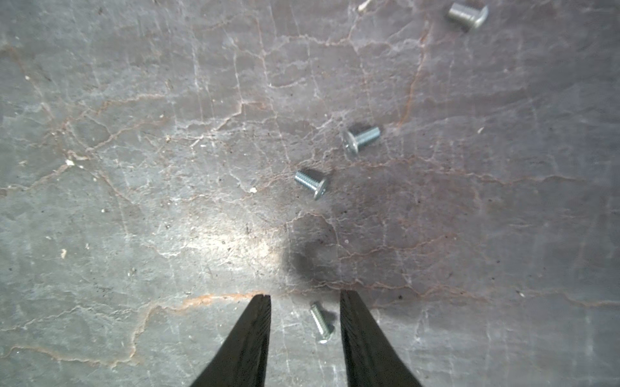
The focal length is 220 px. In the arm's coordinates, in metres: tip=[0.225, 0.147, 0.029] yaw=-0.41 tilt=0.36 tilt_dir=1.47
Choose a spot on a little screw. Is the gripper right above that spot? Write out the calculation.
Little screw: at (325, 331)
Going straight down, the gripper lands at: (311, 282)
Offset right in the picture ≈ 0.008 m
Offset up in the picture ≈ -0.026 m
Picture right, in the arm's axes = (cos(yaw), sin(yaw)) = (cos(-0.41), sin(-0.41)) = (0.917, -0.399)
Picture up, in the arm's axes = (-sin(yaw), cos(yaw)) = (0.399, 0.917)
Move = offset right × picture right + offset up × picture up = 0.008 × (0.917, -0.399) + (-0.026) × (0.399, 0.917) = (-0.003, -0.027) m
Goal = tip + move = (0.225, 0.147) + (-0.003, -0.027) = (0.222, 0.120) m
Length of the move = √((-0.003)² + (-0.027)²) = 0.027 m
Lined up (within 0.02 m)? 0.027 ≥ 0.02, so no
